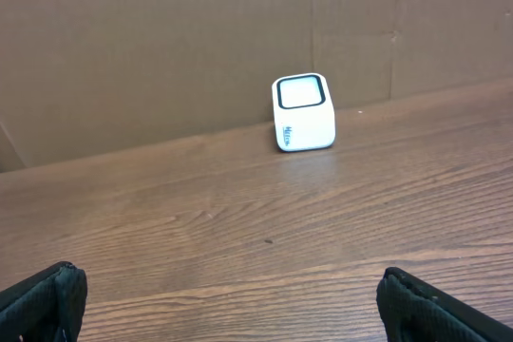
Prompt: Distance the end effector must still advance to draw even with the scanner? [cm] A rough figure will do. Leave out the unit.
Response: 39

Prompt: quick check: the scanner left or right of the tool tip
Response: right

